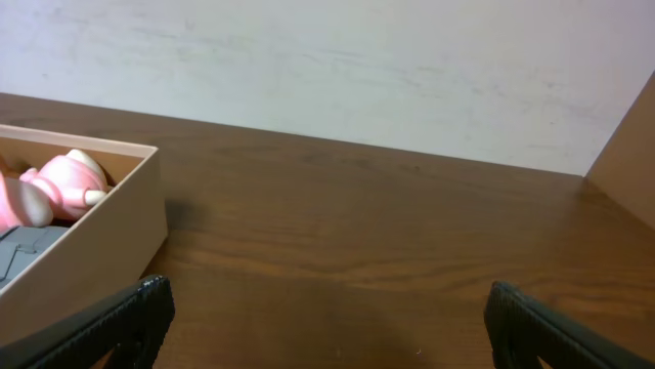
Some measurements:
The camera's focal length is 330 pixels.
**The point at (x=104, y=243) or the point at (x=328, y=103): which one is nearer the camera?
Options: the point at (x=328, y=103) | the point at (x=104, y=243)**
the point at (x=104, y=243)

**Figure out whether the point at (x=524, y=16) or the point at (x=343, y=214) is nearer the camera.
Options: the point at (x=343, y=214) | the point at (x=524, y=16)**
the point at (x=343, y=214)

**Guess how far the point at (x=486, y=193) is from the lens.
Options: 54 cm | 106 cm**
54 cm

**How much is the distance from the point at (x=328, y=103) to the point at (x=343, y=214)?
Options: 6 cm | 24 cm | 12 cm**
24 cm

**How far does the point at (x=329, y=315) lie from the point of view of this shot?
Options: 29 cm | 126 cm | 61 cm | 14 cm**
29 cm

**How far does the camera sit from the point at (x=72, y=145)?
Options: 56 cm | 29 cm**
29 cm

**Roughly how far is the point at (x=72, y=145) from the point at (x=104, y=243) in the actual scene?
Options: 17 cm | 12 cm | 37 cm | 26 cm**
12 cm

